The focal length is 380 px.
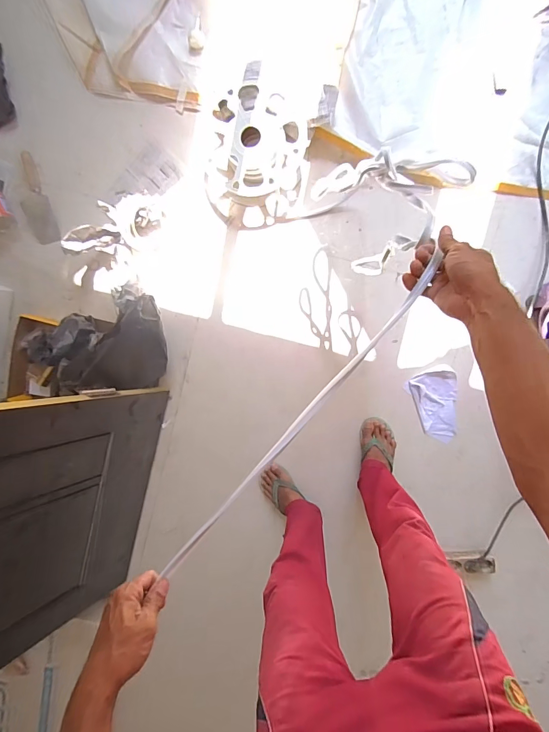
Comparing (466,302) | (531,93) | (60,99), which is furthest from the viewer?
(60,99)

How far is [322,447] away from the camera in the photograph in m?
1.259

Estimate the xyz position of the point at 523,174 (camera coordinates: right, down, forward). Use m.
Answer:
(0.707, -0.544, 1.073)

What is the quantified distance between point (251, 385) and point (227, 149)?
70.7 cm

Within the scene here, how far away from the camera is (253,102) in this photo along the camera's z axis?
3.385 feet

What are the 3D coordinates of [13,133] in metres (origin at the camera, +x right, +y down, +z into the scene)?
(-0.826, -0.737, 1.196)

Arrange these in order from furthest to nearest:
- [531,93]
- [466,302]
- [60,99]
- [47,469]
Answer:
[60,99], [531,93], [47,469], [466,302]

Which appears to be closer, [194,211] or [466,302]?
[466,302]

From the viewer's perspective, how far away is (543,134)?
1011mm

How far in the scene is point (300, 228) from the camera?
45.34 inches

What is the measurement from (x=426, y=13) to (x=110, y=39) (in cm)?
92.6

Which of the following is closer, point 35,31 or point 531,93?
point 531,93

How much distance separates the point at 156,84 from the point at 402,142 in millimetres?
758

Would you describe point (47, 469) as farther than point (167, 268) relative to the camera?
No

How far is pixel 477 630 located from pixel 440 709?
0.425ft

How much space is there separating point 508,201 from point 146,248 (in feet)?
3.598

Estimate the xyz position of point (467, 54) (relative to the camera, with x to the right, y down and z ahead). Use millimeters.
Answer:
(542, -876, 1061)

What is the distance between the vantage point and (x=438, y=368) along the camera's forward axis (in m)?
1.124

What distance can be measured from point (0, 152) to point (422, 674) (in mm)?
1692

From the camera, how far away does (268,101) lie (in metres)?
1.033

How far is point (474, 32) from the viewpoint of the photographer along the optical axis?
1051mm

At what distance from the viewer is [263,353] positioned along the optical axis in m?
1.211

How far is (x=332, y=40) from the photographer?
3.560 feet
